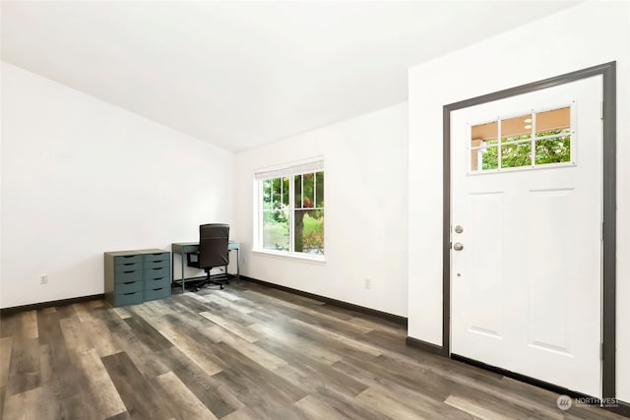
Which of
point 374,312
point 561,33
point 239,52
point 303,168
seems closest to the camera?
point 561,33

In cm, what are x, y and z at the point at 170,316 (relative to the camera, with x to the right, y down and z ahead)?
(-173, 128, 362)

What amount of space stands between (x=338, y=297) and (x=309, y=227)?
3.79 feet

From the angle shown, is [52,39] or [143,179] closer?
[52,39]

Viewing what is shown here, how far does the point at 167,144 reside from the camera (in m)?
5.12

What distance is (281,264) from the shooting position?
193 inches

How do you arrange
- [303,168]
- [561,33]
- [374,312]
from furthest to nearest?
[303,168]
[374,312]
[561,33]

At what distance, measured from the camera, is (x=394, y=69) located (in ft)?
9.38

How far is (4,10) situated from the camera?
2.78 meters

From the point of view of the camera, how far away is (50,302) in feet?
13.1

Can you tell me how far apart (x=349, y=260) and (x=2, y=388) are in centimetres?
321

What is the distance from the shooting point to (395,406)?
187cm

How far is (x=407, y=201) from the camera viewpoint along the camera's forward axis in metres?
3.29

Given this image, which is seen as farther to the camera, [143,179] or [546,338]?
[143,179]

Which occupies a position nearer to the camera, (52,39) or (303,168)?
(52,39)

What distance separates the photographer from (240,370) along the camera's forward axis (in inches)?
91.9

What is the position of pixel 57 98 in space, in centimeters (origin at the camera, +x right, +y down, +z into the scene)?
(-352, -152, 412)

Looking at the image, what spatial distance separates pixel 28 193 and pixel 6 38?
1.78 m

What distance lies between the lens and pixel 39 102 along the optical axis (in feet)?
13.1

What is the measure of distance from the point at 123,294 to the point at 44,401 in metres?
2.28

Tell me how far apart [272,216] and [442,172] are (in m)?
3.41

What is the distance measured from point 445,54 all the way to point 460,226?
1482 millimetres

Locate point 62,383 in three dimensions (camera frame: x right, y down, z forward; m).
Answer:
(-1.81, 1.24, 2.16)
